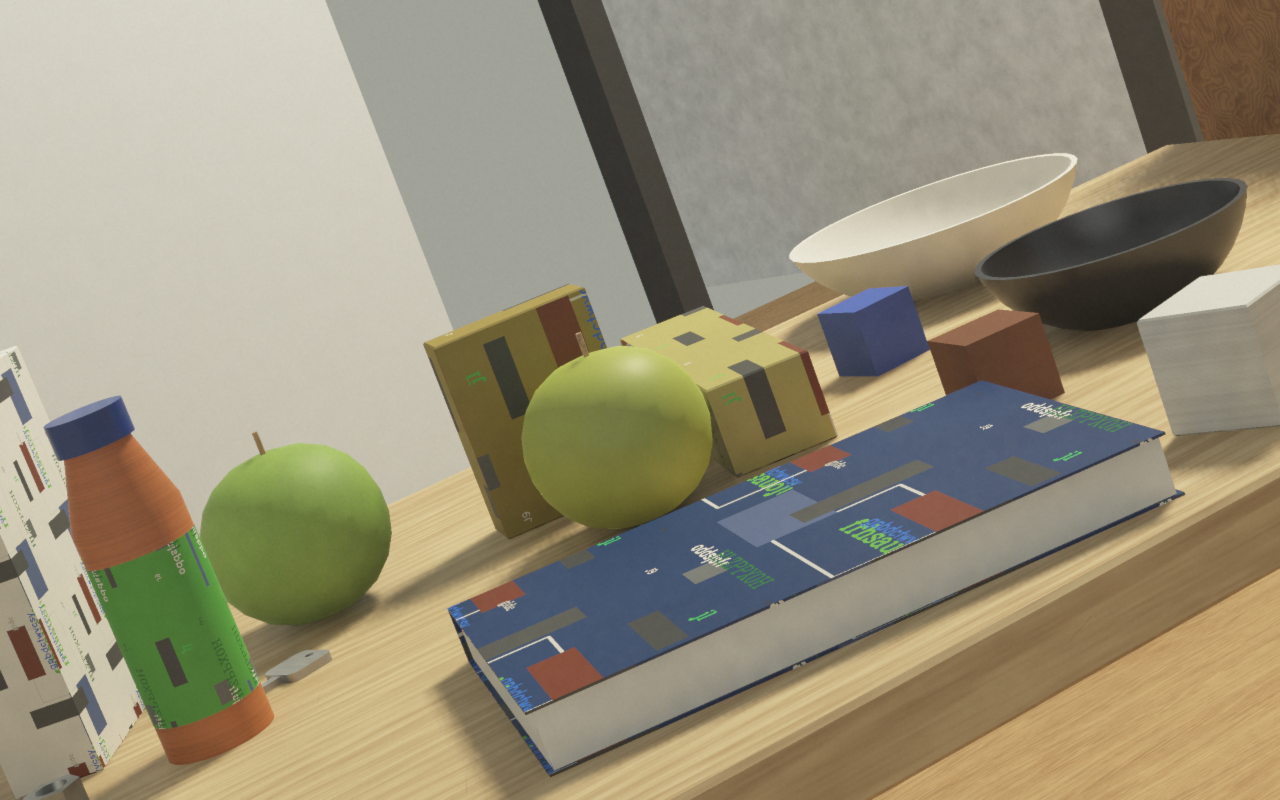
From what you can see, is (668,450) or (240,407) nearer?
(668,450)

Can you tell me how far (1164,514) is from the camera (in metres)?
0.70

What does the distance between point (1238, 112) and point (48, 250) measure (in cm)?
224.9

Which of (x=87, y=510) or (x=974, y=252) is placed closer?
(x=87, y=510)

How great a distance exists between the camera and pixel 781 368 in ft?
3.04

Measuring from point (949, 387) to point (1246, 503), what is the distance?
210 millimetres

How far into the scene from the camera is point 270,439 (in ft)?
10.99

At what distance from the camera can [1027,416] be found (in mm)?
778

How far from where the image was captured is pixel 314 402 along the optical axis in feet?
11.07

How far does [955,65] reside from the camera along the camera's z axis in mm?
5568

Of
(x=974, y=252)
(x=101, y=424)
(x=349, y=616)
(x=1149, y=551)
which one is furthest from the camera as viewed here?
(x=974, y=252)

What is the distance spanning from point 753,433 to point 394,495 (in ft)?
8.35

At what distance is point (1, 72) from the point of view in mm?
3166

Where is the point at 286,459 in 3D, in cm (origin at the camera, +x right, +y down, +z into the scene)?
(-14.9, 2.5, 93.2)

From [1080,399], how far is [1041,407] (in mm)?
81

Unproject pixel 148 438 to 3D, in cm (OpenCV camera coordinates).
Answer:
(-72.6, 5.7, 327.3)

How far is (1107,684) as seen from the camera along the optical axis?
2747 mm
